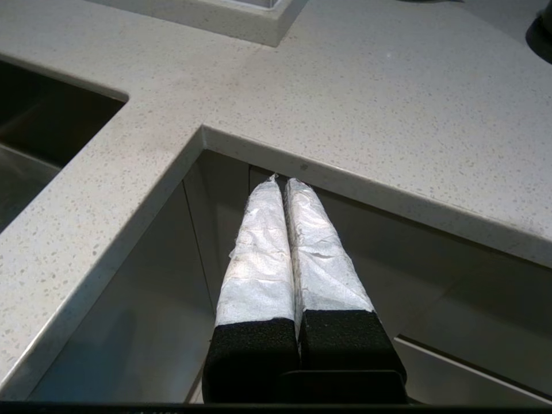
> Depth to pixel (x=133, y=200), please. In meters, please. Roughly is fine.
Depth: 0.36 meters.
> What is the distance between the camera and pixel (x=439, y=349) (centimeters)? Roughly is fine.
Somewhere near 68 centimeters.
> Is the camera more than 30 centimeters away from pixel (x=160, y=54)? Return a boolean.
True
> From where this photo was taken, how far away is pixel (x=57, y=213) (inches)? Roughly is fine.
Roughly 14 inches.
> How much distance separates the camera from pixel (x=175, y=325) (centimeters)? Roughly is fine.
About 62 centimeters.
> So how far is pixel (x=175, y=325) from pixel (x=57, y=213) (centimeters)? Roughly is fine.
About 34 centimeters apart.
